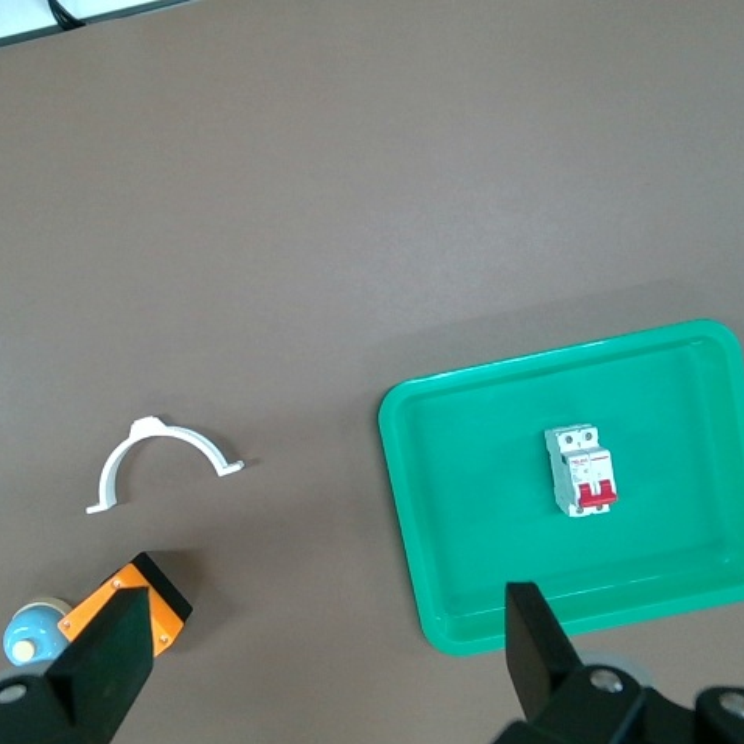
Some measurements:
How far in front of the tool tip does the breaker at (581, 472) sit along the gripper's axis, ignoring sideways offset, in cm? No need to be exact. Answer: 34 centimeters
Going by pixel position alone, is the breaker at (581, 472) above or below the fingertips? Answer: above
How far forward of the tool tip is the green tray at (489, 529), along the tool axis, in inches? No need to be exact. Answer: 16 inches
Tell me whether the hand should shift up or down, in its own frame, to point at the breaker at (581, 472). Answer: down
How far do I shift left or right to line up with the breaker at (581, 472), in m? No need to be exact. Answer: right 0.20 meters
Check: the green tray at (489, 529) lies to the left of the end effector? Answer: no
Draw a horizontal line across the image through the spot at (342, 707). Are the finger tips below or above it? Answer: above
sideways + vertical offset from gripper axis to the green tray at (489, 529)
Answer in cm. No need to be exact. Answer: right 13 centimeters and down 14 centimeters
